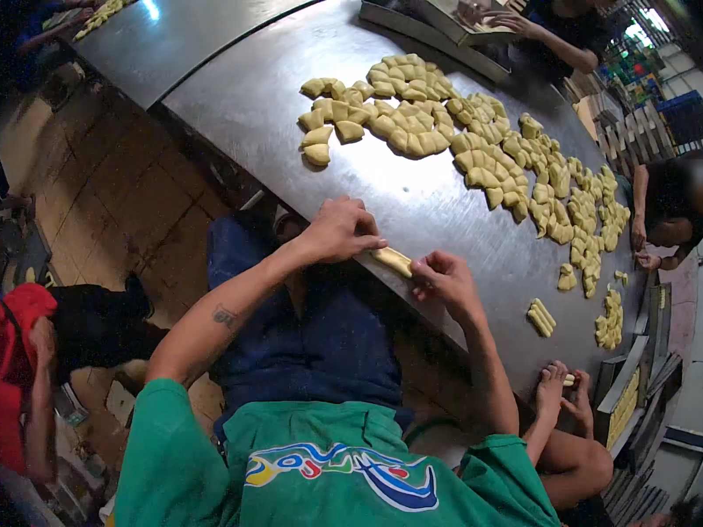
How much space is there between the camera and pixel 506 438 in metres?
0.266

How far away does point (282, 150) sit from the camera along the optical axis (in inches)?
15.78

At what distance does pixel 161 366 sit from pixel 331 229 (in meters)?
0.267

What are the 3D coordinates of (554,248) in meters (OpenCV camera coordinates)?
(0.482, -0.042, 0.512)

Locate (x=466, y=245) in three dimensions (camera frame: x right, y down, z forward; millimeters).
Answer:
(207, -34, 458)

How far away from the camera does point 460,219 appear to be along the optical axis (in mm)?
459

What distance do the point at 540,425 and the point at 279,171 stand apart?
0.701 metres

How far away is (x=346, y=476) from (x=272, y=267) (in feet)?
0.863

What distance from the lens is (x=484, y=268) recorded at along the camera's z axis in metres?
0.463

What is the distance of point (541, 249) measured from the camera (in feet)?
1.639

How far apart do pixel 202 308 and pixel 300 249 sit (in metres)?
0.138

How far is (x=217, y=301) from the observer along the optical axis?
0.274 meters

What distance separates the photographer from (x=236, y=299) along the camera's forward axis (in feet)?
0.927

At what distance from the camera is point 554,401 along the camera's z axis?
419 mm

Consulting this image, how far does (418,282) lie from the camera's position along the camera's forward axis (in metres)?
0.424

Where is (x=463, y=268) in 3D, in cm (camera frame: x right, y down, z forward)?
(16.4, 0.7, 37.4)
